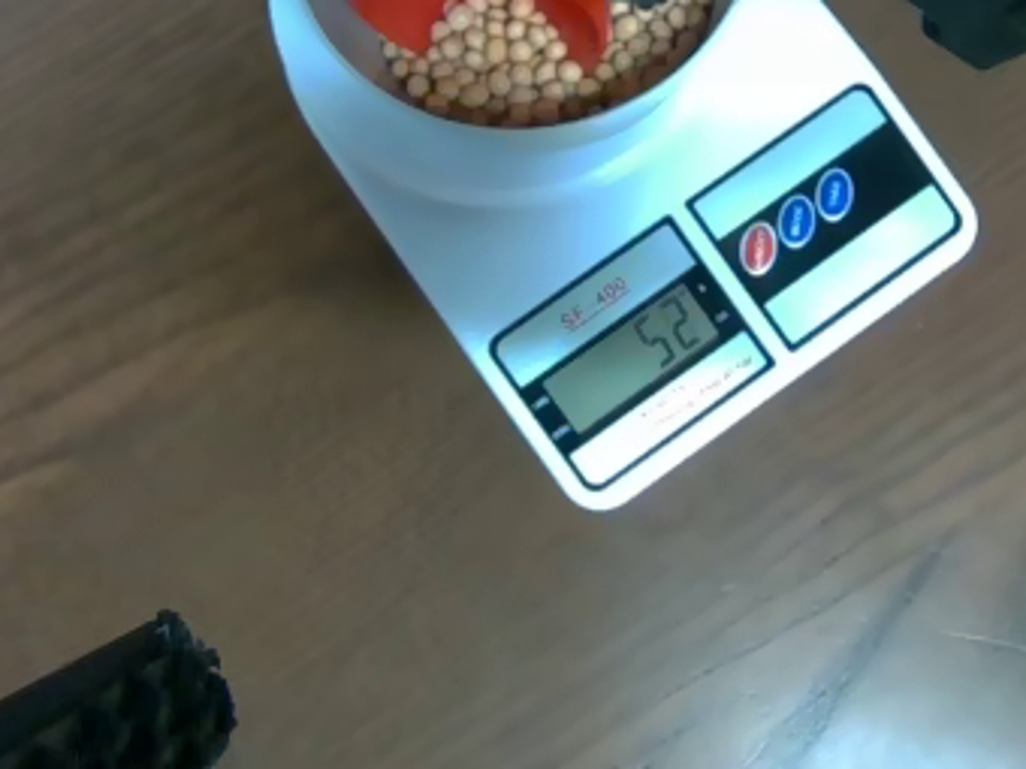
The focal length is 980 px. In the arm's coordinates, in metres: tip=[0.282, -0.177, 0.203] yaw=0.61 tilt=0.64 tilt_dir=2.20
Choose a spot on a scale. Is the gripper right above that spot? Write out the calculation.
Scale: at (698, 300)
Where the gripper would land: (665, 577)
Gap right in the image ≈ 0.009 m
Gap up in the image ≈ 0.083 m
Image right, in the arm's axes = (cos(yaw), sin(yaw)) = (cos(0.61), sin(0.61)) = (0.820, 0.573)
Image up, in the arm's axes = (-sin(yaw), cos(yaw)) = (-0.573, 0.820)
Move = gap right * image right + gap up * image up = 0.009 * (0.820, 0.573) + 0.083 * (-0.573, 0.820) = (-0.040, 0.073) m
Goal = tip + move = (0.282, -0.177) + (-0.040, 0.073) = (0.242, -0.104) m
Distance to move = sqrt((-0.040)^2 + 0.073^2) = 0.083 m
Lined up (within 0.02 m)? 0.083 >= 0.02, so no
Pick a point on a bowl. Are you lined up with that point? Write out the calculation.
Bowl: at (336, 43)
Where the gripper would land: (665, 577)
Gap right in the image ≈ -0.082 m
Gap up in the image ≈ 0.132 m
Image right, in the arm's axes = (cos(yaw), sin(yaw)) = (cos(0.61), sin(0.61)) = (0.820, 0.573)
Image up, in the arm's axes = (-sin(yaw), cos(yaw)) = (-0.573, 0.820)
Move = gap right * image right + gap up * image up = -0.082 * (0.820, 0.573) + 0.132 * (-0.573, 0.820) = (-0.143, 0.061) m
Goal = tip + move = (0.282, -0.177) + (-0.143, 0.061) = (0.139, -0.116) m
Distance to move = sqrt((-0.143)^2 + 0.061^2) = 0.155 m
Lined up (within 0.02 m)? 0.155 >= 0.02, so no
